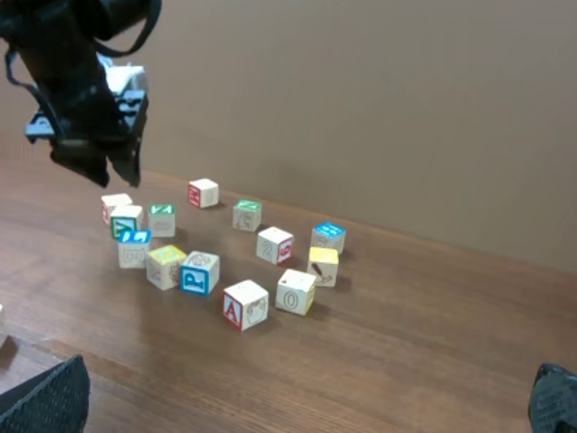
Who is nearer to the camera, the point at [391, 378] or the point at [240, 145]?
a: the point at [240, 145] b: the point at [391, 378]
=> b
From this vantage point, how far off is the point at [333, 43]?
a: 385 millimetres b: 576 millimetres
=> b
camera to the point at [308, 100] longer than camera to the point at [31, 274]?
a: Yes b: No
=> a
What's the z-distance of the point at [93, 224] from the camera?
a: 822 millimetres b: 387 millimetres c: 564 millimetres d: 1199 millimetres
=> c
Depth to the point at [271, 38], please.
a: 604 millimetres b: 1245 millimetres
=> a
